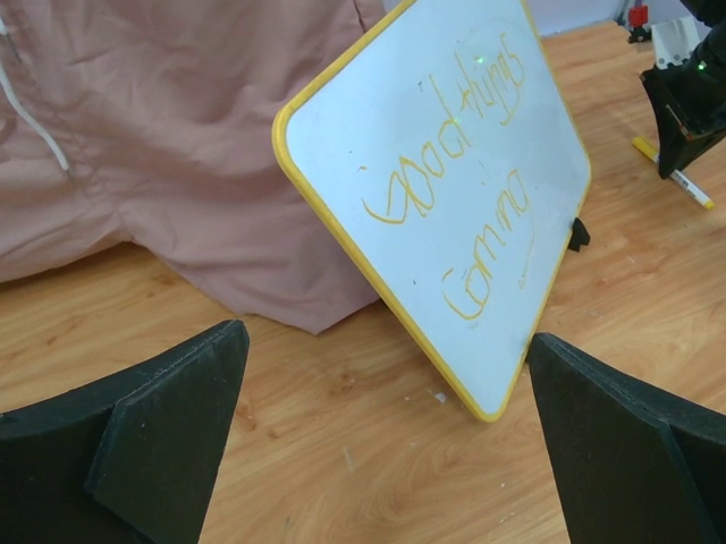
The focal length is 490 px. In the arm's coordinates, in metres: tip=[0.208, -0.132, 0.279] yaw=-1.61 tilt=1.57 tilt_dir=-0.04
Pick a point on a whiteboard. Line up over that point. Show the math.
Whiteboard: pixel (431, 155)
Going straight down, the gripper lands at: (395, 538)
Gap right in the picture ~ 0.025 m
Gap up in the picture ~ 0.208 m
Picture right, in the arm's axes = (cos(yaw), sin(yaw)) = (cos(-1.61), sin(-1.61)) = (-0.039, -0.999)
Picture up, in the arm's axes = (-sin(yaw), cos(yaw)) = (0.999, -0.039)
Move = gap right * picture right + gap up * picture up = 0.025 * (-0.039, -0.999) + 0.208 * (0.999, -0.039) = (0.207, -0.033) m
New position = tip + move = (0.208, -0.132) + (0.207, -0.033) = (0.415, -0.165) m
Length of the move = sqrt(0.207**2 + (-0.033)**2) = 0.210 m
Lined up before moving (within 0.02 m)? 0.210 >= 0.02, so no
